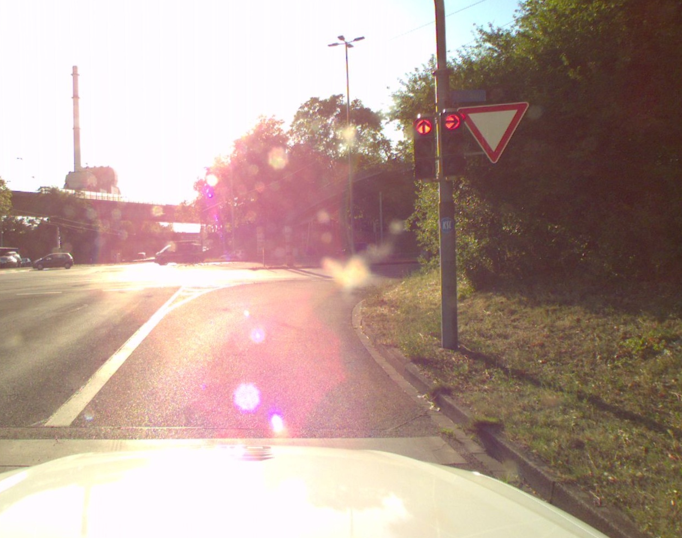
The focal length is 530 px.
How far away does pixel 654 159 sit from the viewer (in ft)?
28.1

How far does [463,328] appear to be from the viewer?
8.71 metres

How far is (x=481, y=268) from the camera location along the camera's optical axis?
473 inches

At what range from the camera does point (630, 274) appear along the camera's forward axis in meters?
8.09

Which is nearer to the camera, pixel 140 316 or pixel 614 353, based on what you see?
pixel 614 353

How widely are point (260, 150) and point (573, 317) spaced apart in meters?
72.5

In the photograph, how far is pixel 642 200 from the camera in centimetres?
888

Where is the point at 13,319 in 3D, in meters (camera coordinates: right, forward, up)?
(-7.18, 10.38, -1.13)

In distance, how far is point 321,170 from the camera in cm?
7698

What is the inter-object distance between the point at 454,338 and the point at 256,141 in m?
74.2

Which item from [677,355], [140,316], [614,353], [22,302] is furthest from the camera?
[22,302]

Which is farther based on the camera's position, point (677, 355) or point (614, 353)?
point (614, 353)

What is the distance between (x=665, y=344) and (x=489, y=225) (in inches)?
180

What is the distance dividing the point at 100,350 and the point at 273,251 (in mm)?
66438

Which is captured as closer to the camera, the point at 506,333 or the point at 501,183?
the point at 506,333

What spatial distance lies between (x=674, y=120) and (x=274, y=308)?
8.07 m

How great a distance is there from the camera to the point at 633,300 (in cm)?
788

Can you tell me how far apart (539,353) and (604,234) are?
6.77 feet

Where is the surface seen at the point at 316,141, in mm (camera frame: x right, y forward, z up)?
(-4047, 74453, 17589)

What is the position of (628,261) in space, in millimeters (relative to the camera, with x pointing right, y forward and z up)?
(3699, 8264, 131)

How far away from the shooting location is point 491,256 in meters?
11.4

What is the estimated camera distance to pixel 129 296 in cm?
1569

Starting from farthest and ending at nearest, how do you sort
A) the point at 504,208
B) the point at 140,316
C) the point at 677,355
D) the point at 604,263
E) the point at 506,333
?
the point at 140,316
the point at 504,208
the point at 604,263
the point at 506,333
the point at 677,355
